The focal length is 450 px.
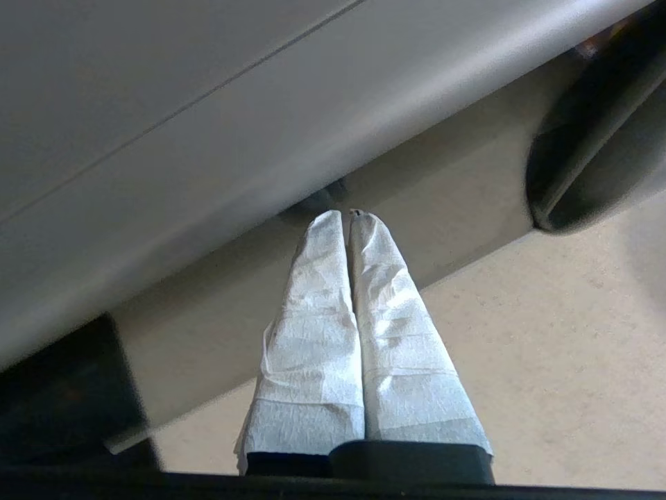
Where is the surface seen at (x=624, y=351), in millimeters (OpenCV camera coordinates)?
(202, 71, 323)

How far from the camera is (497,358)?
1.100 ft

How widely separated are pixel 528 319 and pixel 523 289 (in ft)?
0.072

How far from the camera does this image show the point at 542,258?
343 mm

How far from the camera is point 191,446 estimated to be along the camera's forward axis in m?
0.358

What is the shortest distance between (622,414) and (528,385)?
6.0 centimetres

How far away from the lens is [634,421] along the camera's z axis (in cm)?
31.2

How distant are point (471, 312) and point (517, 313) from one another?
32 mm

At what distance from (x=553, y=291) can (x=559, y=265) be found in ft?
0.065

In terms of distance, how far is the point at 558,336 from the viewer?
331 mm

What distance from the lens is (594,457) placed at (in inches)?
12.28

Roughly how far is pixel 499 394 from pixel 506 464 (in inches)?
1.86

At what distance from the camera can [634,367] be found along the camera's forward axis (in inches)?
12.57

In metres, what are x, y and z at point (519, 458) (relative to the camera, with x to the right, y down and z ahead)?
(0.129, 0.146, 0.319)

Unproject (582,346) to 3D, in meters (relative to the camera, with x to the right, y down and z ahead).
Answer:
(0.176, 0.068, 0.328)

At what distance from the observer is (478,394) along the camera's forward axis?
33.3cm

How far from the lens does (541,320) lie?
335mm

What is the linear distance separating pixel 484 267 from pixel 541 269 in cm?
3.9
